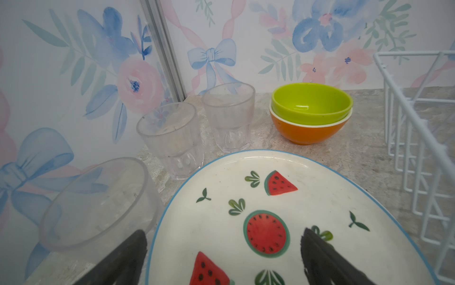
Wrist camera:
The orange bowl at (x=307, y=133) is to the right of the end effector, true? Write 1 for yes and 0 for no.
1
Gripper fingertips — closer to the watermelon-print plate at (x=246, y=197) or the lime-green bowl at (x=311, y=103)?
the watermelon-print plate
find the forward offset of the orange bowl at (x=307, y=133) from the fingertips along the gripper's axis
about 0.146 metres
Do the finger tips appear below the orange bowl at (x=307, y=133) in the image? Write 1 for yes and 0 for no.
1
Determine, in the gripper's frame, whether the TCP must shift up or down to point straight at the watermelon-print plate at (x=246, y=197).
down
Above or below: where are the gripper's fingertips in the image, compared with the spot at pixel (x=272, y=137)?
below
